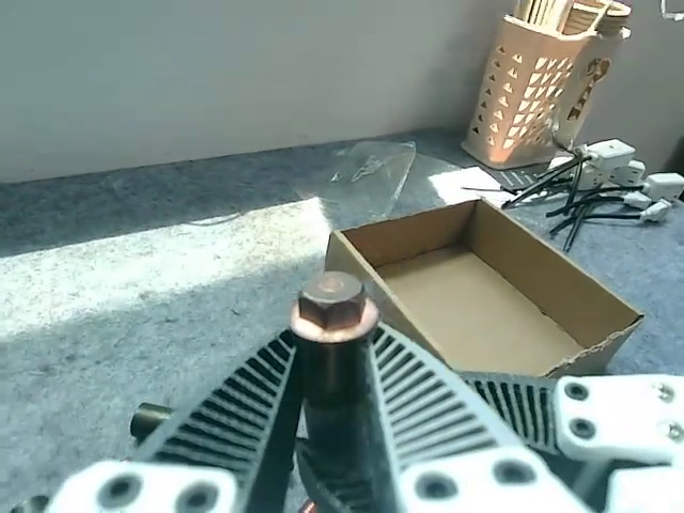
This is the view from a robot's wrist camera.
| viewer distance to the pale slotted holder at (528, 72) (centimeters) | 51.0 |
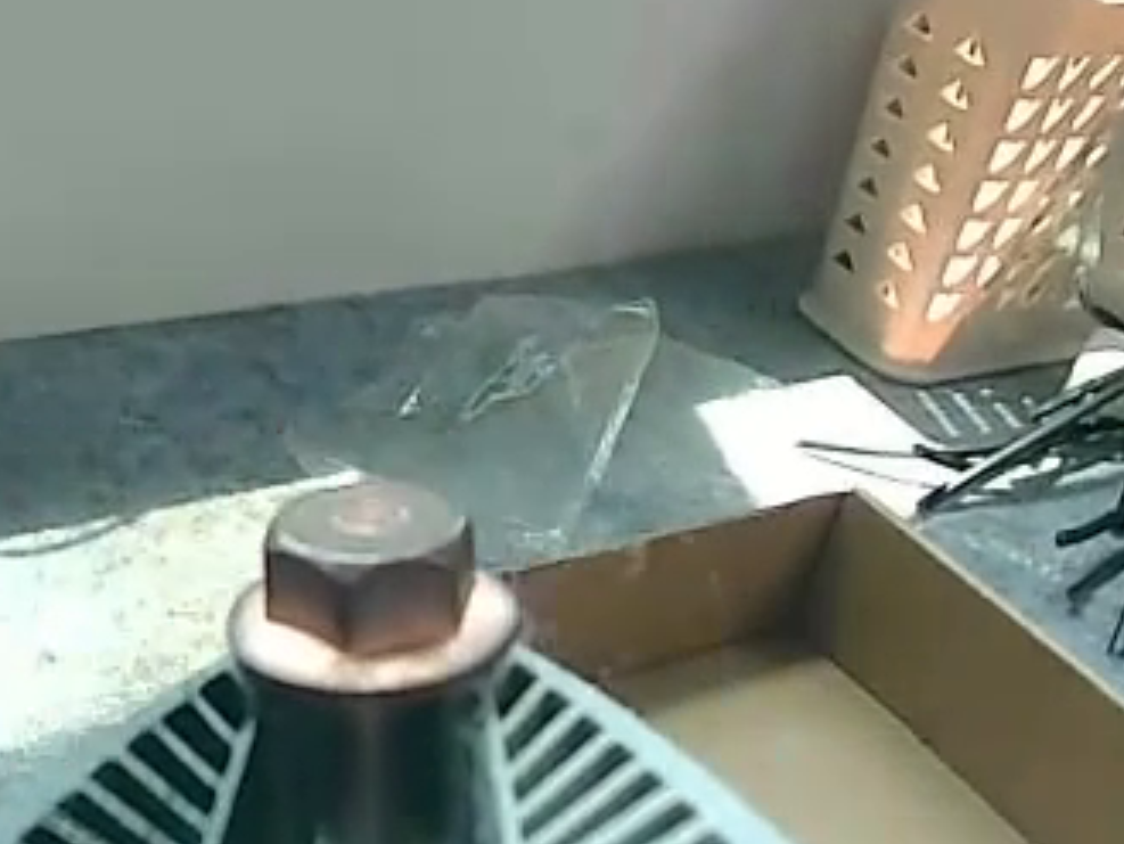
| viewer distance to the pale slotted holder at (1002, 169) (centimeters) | 55.6 |
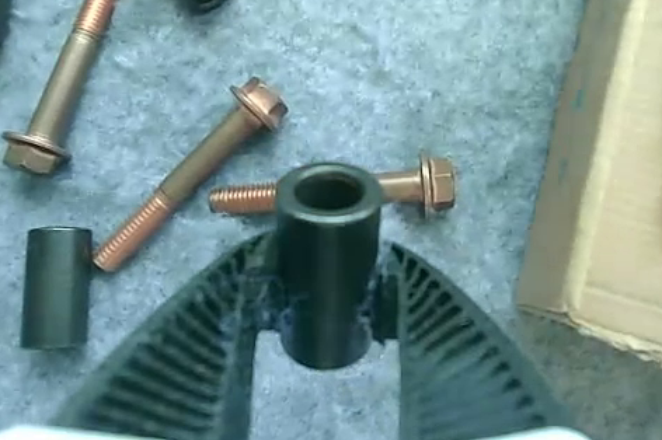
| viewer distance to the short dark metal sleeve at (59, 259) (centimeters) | 18.2 |
